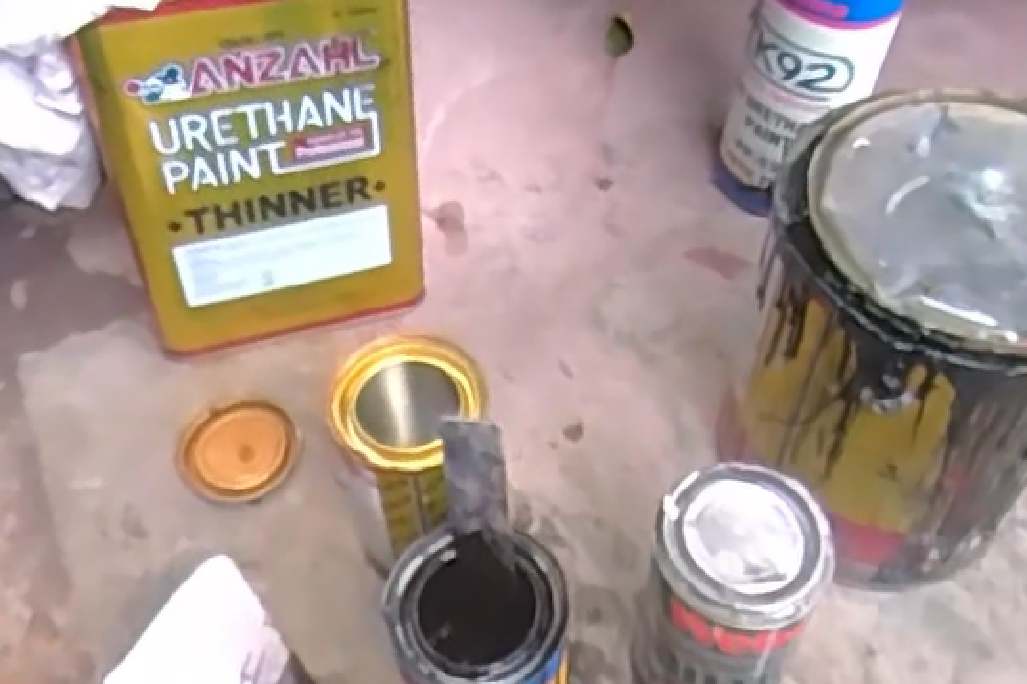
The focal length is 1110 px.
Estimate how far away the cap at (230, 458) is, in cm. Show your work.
Opposite edges: (178, 452), (297, 451)
Actual span ~ 6.7 cm
Apparent span = sqrt((297 - 178)**2 + (452 - 451)**2) = 119 px
Distance from the camera = focal length * actual span / apparent span = 1110 * 6.7 / 119 = 62.5 cm
